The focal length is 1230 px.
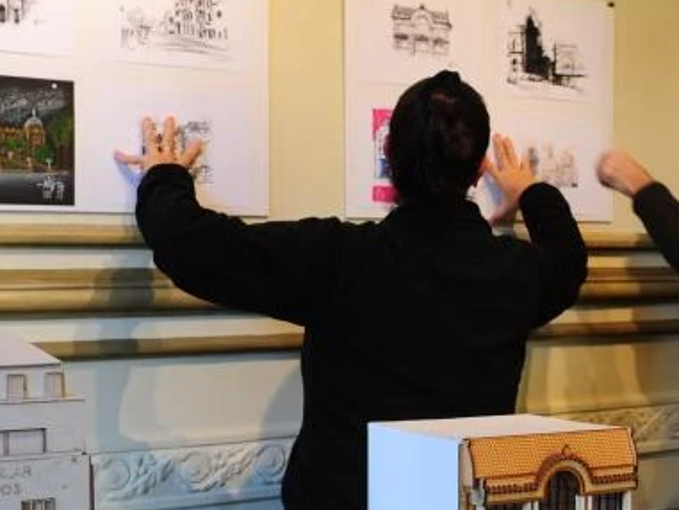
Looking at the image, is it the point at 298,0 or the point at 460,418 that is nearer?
the point at 460,418

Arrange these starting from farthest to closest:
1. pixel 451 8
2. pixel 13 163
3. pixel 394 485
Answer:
pixel 451 8 → pixel 13 163 → pixel 394 485

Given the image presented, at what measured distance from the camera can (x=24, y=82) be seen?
7.72ft

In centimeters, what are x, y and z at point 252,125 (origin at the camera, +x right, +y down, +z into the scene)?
(-17, -26, 256)

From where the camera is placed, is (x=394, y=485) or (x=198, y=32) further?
(x=198, y=32)

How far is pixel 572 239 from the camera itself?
2.37m

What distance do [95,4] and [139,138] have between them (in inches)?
10.2

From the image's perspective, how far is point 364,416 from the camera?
2.01 m

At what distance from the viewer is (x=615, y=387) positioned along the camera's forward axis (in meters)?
3.05

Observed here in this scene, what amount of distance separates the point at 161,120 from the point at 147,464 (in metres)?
0.67

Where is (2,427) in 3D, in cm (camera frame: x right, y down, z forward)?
(-38, 19, 141)

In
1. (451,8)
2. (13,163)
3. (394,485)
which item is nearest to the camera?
(394,485)

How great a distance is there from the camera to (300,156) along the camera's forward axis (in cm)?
262

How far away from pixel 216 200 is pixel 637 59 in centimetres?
123

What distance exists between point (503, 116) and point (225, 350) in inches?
34.7

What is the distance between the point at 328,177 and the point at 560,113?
659 millimetres

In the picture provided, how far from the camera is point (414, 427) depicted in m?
1.73

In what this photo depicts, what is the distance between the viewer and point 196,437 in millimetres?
2484

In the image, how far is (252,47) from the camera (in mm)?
2562

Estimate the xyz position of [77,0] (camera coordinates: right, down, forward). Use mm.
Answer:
(-486, -473, 2398)

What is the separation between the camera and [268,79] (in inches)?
102

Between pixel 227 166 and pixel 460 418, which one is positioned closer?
pixel 460 418

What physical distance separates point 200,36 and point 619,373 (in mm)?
1338
